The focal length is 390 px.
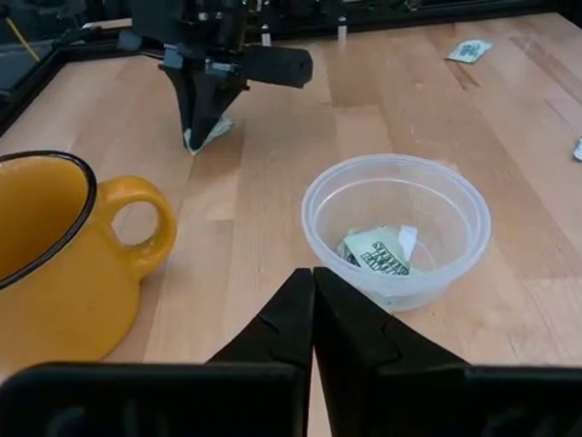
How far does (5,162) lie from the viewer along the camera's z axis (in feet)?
0.756

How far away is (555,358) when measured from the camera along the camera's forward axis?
22.2cm

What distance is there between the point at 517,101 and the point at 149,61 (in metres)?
0.481

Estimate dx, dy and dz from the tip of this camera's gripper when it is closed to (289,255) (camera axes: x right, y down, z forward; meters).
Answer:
(-0.007, 0.007, 0.177)

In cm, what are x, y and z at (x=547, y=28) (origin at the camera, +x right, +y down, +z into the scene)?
(34.2, -25.4, 53.8)

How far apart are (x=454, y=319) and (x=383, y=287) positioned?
69mm

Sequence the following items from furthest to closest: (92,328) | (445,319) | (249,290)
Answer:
(249,290) → (445,319) → (92,328)

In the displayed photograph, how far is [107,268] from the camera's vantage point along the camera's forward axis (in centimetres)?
21.9

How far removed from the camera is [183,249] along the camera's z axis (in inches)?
11.68

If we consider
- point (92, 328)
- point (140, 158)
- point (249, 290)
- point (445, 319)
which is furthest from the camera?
point (140, 158)

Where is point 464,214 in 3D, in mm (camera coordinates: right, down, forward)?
(104, -2, 239)

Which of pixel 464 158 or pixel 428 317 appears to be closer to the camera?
pixel 428 317

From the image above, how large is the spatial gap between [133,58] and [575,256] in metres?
0.587

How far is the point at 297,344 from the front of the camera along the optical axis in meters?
0.065

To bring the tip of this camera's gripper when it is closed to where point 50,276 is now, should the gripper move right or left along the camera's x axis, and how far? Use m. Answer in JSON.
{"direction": "left", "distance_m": 0.119}

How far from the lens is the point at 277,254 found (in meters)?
0.288

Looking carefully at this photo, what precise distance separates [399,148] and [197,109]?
0.630ft

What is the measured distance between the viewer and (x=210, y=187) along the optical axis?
34.8 centimetres

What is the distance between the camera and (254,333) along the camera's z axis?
69mm

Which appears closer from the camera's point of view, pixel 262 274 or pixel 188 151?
pixel 262 274

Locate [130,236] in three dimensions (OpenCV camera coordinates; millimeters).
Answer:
(-130, 14, 311)

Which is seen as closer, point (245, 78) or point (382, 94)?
point (245, 78)

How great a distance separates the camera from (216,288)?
27.0 cm

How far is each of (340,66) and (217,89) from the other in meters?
0.215

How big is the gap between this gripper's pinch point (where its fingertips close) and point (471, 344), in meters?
0.165

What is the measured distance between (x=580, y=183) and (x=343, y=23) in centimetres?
37.6

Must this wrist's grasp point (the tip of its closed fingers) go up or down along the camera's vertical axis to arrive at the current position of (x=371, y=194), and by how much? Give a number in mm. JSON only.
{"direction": "up", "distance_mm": 37}
